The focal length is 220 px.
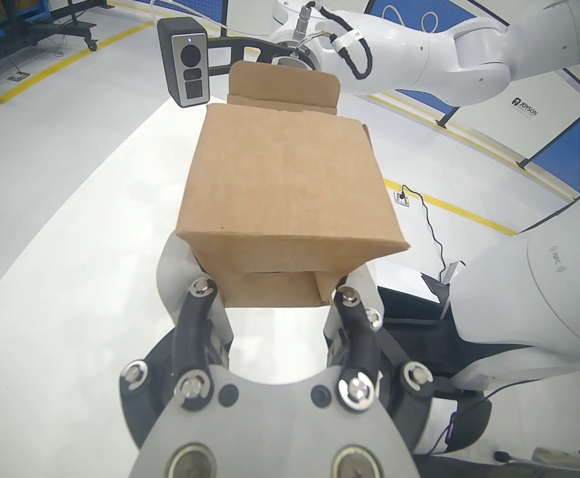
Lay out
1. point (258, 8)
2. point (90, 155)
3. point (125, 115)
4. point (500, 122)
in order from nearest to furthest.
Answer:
point (90, 155)
point (125, 115)
point (258, 8)
point (500, 122)

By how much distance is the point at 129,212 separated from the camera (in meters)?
0.37

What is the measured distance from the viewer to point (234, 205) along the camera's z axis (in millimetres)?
71

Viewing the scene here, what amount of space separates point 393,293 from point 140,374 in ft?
2.71

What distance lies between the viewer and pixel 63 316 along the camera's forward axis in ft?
0.87

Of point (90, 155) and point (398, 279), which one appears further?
point (90, 155)

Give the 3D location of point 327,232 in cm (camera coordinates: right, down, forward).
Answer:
(1.7, -0.3, 7.2)

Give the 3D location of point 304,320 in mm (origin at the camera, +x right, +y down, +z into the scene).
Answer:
(45, 129, 362)

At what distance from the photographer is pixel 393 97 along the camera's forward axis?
8.754 ft

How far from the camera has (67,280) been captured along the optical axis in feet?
0.94

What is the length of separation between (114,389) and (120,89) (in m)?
2.02

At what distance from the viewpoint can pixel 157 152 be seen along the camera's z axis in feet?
1.50

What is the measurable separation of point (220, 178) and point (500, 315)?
0.48 m

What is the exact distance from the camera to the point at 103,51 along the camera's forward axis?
169.9 centimetres

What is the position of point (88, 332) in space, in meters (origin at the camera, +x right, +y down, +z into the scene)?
(-0.243, 0.115, 0.264)

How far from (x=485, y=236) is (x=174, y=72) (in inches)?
93.80

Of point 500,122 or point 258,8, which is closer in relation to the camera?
point 258,8

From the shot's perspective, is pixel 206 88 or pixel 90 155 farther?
pixel 90 155

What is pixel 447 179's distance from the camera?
2006 millimetres

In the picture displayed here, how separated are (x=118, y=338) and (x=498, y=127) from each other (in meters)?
4.19

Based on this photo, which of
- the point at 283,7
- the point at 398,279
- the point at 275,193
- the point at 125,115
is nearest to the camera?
the point at 275,193

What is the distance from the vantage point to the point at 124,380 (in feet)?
0.22

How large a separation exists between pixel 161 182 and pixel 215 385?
1.462 ft
